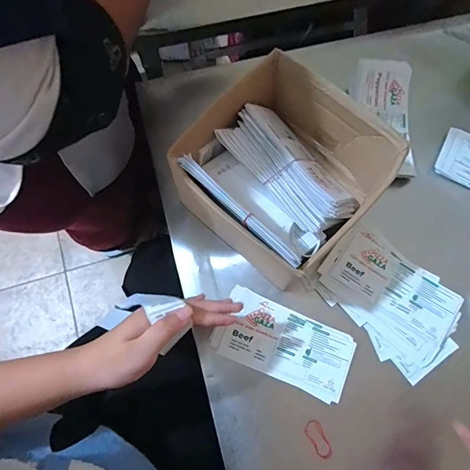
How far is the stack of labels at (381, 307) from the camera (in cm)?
42.8
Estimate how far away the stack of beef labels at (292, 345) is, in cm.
41.6
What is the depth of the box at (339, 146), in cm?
40.8
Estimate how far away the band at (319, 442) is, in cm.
39.6
